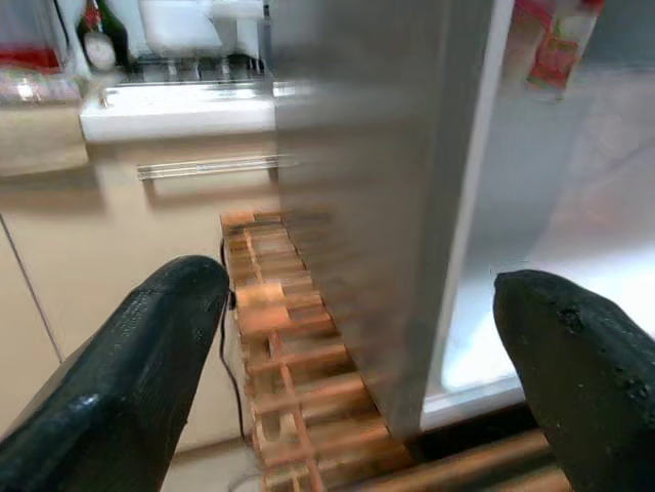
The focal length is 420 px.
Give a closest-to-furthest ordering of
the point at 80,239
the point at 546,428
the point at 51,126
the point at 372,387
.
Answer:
the point at 546,428
the point at 372,387
the point at 51,126
the point at 80,239

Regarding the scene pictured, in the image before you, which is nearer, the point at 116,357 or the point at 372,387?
the point at 116,357

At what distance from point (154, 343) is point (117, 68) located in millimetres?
1041

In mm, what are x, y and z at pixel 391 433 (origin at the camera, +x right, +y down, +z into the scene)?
(49, 140, 304)

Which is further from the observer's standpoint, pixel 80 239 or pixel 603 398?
pixel 80 239

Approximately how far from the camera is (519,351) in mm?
90

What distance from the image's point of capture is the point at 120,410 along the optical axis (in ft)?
0.19

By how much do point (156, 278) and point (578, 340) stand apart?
0.253 ft

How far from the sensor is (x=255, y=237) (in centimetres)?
59.6

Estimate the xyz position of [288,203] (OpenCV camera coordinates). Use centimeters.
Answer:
(-5.2, -5.4, 57.7)

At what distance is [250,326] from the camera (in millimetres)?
412

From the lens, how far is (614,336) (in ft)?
0.22

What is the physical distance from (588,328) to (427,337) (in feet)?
0.58

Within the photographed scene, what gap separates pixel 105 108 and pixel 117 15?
19.95 inches

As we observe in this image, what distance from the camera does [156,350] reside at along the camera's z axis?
0.06 metres

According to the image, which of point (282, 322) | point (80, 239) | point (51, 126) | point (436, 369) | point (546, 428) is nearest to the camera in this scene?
point (546, 428)

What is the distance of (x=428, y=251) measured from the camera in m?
0.22

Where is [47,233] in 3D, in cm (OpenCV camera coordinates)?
(-40.1, -1.4, 59.5)

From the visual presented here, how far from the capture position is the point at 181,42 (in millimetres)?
832

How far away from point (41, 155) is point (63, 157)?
0.02 meters

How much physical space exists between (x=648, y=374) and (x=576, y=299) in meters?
0.02

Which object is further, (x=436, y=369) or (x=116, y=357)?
(x=436, y=369)

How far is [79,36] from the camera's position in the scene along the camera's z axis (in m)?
0.88
